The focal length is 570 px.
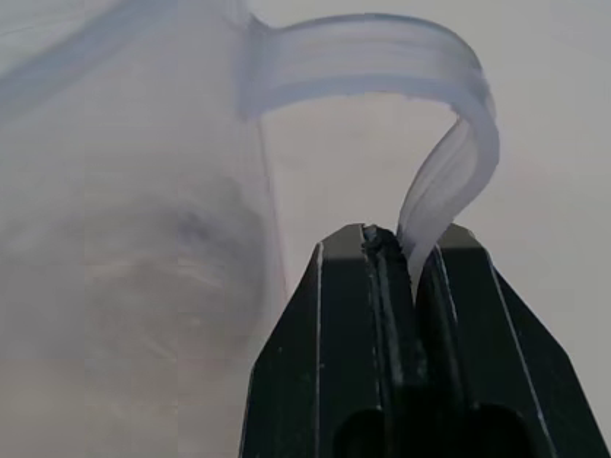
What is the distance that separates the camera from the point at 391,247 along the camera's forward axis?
7.5cm

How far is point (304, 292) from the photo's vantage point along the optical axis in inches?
2.76

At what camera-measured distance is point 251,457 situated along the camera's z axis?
59 mm

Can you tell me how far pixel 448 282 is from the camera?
0.067m

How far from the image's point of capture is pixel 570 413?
0.057m

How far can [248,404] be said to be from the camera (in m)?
0.062
